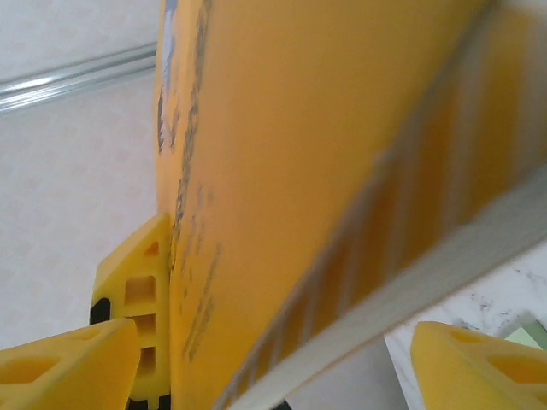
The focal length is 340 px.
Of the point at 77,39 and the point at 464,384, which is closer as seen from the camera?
the point at 464,384

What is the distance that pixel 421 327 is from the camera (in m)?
0.088

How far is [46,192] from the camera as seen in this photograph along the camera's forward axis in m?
0.530

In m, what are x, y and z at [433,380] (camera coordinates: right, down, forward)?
(0.039, 0.042, 0.082)

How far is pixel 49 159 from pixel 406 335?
58.5 cm

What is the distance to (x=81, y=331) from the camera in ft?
0.268

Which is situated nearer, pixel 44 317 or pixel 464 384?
pixel 464 384

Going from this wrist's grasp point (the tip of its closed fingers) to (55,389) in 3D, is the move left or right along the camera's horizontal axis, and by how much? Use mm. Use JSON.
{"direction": "left", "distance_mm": 40}

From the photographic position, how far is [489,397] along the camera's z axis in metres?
0.062

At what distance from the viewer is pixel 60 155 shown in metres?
0.538

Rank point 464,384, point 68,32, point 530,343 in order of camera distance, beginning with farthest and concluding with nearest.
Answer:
point 68,32
point 530,343
point 464,384

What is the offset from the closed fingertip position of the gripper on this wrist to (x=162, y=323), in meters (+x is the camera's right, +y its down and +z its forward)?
(-0.037, 0.003, 0.017)

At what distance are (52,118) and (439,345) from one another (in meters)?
0.637

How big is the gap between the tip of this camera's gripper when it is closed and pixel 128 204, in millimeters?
507

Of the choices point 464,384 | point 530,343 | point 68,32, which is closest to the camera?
point 464,384

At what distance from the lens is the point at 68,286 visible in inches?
20.43

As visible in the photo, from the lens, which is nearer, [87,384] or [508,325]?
[87,384]

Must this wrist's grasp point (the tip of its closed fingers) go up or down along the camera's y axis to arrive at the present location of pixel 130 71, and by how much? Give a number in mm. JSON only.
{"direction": "up", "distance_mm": 259}

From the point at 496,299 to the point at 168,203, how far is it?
0.744 ft

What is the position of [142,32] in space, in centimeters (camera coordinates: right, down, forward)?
(-19.7, -26.3, 50.2)

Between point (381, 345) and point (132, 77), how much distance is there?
605 millimetres

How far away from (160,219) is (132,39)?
0.501 metres

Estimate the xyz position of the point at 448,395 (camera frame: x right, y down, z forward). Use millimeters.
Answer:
(39, 42, 75)

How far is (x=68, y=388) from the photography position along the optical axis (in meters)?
0.065

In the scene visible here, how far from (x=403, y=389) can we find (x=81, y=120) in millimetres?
645

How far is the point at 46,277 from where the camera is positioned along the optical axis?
0.517 metres

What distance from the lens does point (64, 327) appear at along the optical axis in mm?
512
